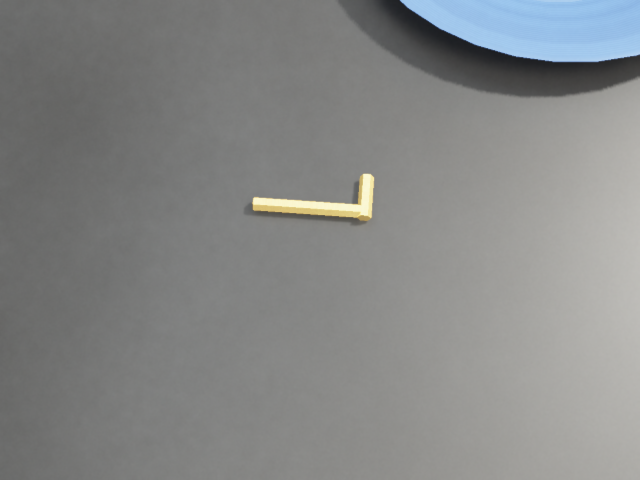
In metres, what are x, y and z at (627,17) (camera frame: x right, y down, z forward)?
(0.145, -0.105, 0.470)

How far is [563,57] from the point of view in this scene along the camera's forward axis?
452 millimetres

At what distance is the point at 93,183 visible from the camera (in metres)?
0.449

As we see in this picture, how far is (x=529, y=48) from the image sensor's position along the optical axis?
0.456 m

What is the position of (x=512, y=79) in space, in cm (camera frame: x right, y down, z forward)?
(9.1, -7.6, 47.0)

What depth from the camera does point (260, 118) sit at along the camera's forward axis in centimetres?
46.3

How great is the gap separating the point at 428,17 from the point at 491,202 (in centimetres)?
9.2

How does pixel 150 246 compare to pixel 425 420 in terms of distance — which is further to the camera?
pixel 150 246

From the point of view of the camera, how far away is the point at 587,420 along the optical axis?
402mm

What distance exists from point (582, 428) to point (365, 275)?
10.9 cm

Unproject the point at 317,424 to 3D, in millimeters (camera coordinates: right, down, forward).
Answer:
(-1, 74, 402)

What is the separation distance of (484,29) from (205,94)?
0.133m

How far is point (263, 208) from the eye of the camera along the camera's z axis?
0.439 metres

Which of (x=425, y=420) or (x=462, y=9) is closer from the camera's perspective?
(x=425, y=420)

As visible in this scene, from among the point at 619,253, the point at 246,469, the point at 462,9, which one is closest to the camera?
the point at 246,469

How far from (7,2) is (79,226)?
13.1cm

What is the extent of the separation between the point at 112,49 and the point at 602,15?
23.4 cm

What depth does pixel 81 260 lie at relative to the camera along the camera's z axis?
17.06 inches

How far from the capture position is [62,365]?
41.4cm

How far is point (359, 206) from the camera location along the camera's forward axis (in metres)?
0.437

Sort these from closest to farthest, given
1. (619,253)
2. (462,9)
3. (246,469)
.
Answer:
(246,469) → (619,253) → (462,9)

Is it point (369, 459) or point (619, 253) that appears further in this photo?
point (619, 253)

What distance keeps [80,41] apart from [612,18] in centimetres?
25.4
